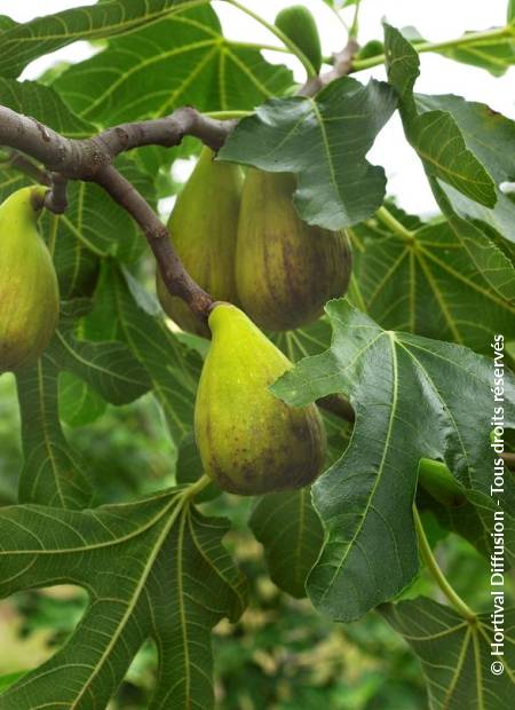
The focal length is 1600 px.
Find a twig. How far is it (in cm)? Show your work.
Location: (156, 241)
Endpoints: (105, 165), (206, 317)
Apparent span = √((206 - 105)² + (317 - 165)²) = 182 px
True span ≈ 7.2 cm
Depth = focal length × true span / apparent span = 1600 × 7.2 / 182 = 63.3 cm
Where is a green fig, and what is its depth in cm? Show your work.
Location: (252, 413)
Endpoints: (218, 304), (277, 489)
Apparent span = √((277 - 218)² + (489 - 304)²) = 194 px
True span ≈ 7.3 cm
Depth = focal length × true span / apparent span = 1600 × 7.3 / 194 = 60.2 cm
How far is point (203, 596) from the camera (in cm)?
70.8
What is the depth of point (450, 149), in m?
0.62
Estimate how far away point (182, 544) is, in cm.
71.4
